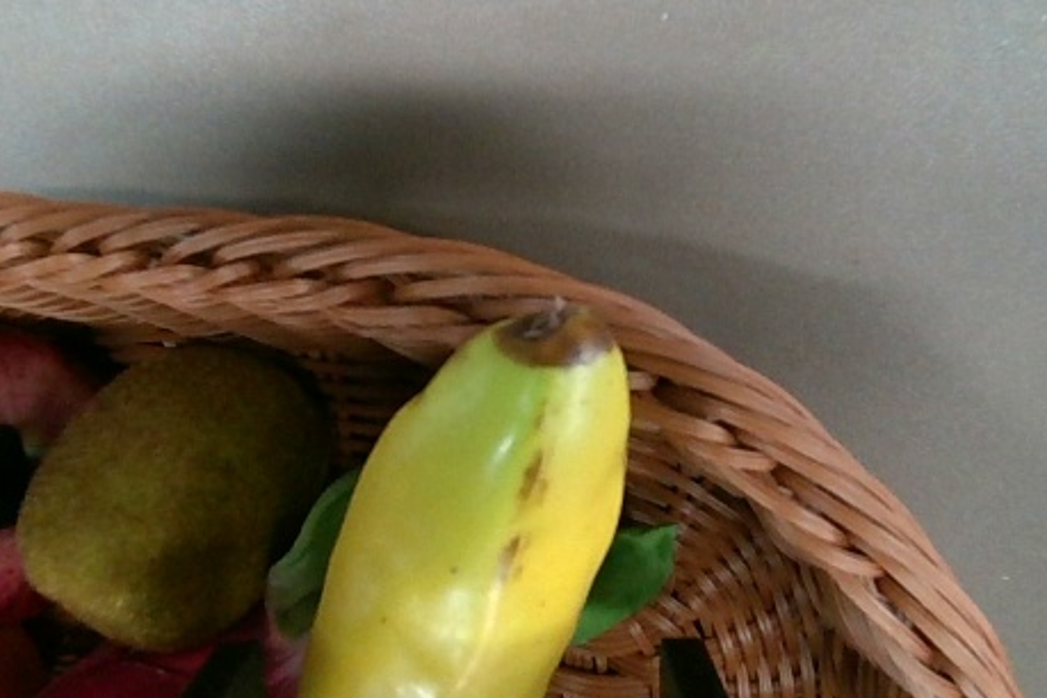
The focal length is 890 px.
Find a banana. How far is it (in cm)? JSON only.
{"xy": [445, 619], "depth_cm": 12.2}
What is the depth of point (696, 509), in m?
0.196
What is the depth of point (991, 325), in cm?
18.4
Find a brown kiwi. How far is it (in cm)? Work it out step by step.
Pixel: (172, 484)
Edges: (90, 628), (253, 349)
Apparent span = √((253 − 90)² + (628 − 349)²) = 323 px
Real span ≈ 6.8 cm
Distance from the camera = focal length × real span ÷ apparent span = 890 × 6.8 ÷ 323 = 18.7 cm
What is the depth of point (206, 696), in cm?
13.3
